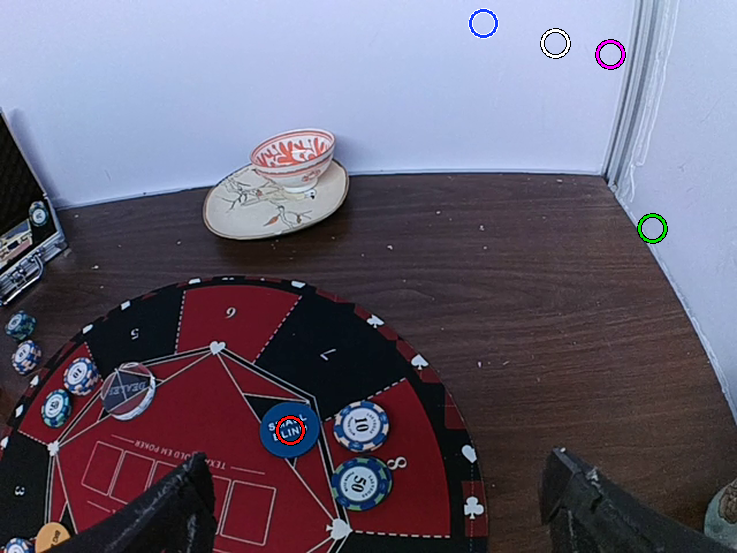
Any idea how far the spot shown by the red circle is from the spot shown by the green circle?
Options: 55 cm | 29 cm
55 cm

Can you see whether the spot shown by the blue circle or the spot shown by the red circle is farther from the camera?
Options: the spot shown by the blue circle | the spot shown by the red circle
the spot shown by the blue circle

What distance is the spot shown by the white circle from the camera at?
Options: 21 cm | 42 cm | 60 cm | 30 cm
42 cm

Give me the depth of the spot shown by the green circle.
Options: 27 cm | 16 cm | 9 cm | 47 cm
47 cm

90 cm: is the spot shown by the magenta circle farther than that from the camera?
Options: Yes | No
No

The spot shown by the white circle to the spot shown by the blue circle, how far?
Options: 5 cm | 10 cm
10 cm

